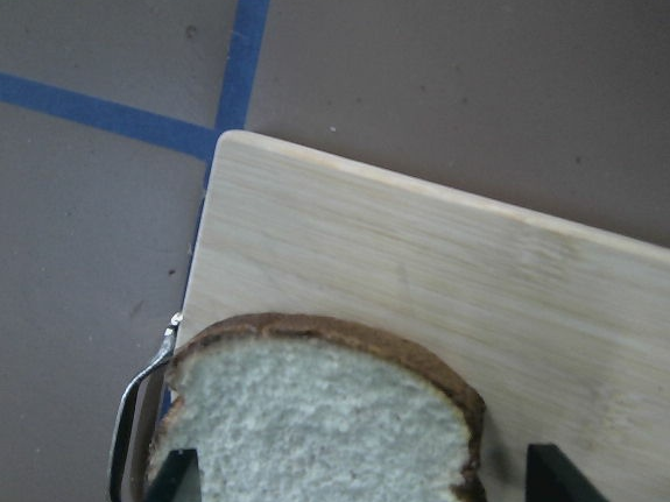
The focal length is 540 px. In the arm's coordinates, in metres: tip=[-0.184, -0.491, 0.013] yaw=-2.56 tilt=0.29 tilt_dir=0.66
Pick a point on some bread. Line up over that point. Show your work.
Bread: pixel (329, 450)
Where the gripper would land: (359, 459)
Offset right in the image ≈ -0.006 m
Offset up in the image ≈ 0.007 m
Image right, in the arm's axes = (cos(yaw), sin(yaw)) = (cos(-2.56), sin(-2.56)) = (-0.836, -0.549)
Image up, in the arm's axes = (-sin(yaw), cos(yaw)) = (0.549, -0.836)
Move = offset right · image right + offset up · image up = -0.006 · (-0.836, -0.549) + 0.007 · (0.549, -0.836) = (0.009, -0.003) m
New position = tip + move = (-0.184, -0.491) + (0.009, -0.003) = (-0.175, -0.494) m
Distance to move = √(0.009² + (-0.003)²) = 0.009 m
Lined up before moving (within 0.02 m)? 0.009 < 0.02, so yes
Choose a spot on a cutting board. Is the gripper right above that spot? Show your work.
Cutting board: pixel (410, 252)
Where the gripper would land: (359, 459)
Offset right in the image ≈ 0.015 m
Offset up in the image ≈ 0.062 m
Image right, in the arm's axes = (cos(yaw), sin(yaw)) = (cos(-2.56), sin(-2.56)) = (-0.836, -0.549)
Image up, in the arm's axes = (-sin(yaw), cos(yaw)) = (0.549, -0.836)
Move = offset right · image right + offset up · image up = 0.015 · (-0.836, -0.549) + 0.062 · (0.549, -0.836) = (0.021, -0.060) m
New position = tip + move = (-0.184, -0.491) + (0.021, -0.060) = (-0.163, -0.551) m
Distance to move = √(0.021² + (-0.060)²) = 0.064 m
Lined up (within 0.02 m)? 0.064 ≥ 0.02, so no
